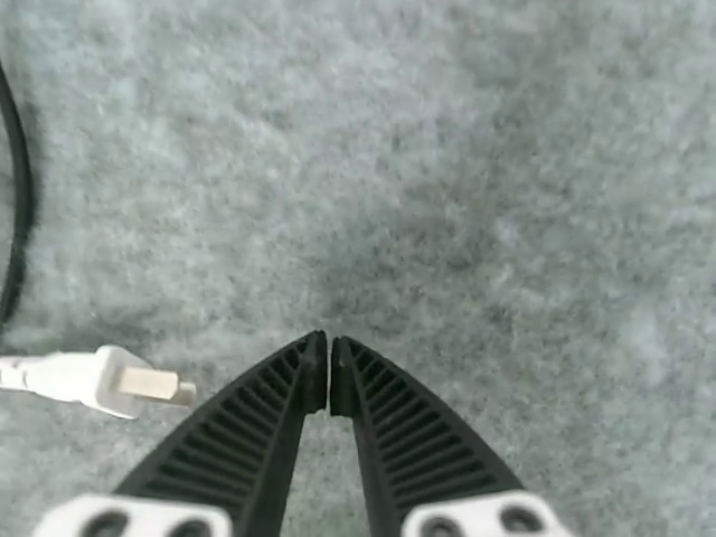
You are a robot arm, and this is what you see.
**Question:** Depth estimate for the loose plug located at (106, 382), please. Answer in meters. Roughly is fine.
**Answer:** The camera is 0.12 m from the loose plug located at (106, 382).

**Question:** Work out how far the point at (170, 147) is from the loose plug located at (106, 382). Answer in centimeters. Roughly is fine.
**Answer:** Estimated: 6 cm.

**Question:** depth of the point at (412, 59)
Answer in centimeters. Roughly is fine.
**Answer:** The point at (412, 59) sits about 13 cm away.

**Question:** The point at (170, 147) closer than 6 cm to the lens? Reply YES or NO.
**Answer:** NO

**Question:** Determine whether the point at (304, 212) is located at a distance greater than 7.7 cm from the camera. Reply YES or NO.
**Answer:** YES

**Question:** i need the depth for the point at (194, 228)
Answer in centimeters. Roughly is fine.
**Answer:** 14 cm, roughly.

